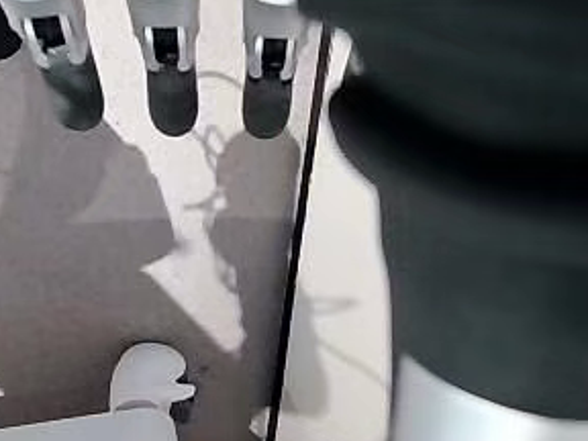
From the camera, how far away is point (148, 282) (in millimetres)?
741

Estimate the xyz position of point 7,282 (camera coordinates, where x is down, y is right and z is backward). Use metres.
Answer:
(0.069, -0.332, -0.690)

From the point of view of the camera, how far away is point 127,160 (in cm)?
69.4

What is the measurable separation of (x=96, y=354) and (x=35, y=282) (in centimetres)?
11.9

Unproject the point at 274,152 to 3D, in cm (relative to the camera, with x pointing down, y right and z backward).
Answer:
(-7.8, -2.5, -74.5)

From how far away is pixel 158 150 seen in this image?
0.703 meters

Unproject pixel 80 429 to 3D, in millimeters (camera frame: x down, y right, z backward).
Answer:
(224, -230, -635)

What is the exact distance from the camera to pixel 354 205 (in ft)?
2.236

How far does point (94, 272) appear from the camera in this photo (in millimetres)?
718

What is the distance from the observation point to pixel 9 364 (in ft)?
2.357

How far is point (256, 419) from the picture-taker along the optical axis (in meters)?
0.840

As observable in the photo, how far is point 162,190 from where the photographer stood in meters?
0.716

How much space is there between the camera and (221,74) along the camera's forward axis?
0.699 m

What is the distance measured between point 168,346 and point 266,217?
202 mm

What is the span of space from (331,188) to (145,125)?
215mm
